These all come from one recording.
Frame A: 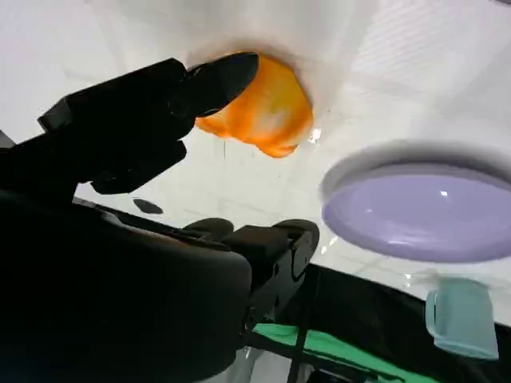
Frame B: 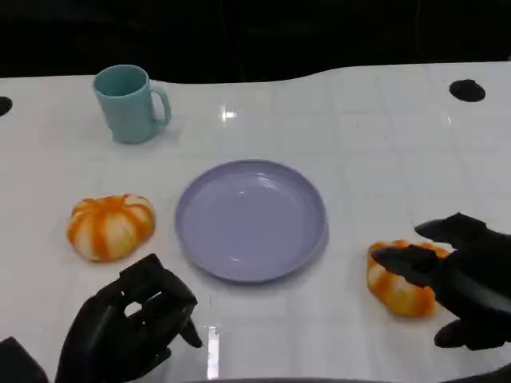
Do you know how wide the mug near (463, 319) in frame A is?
Around 9.0 centimetres.
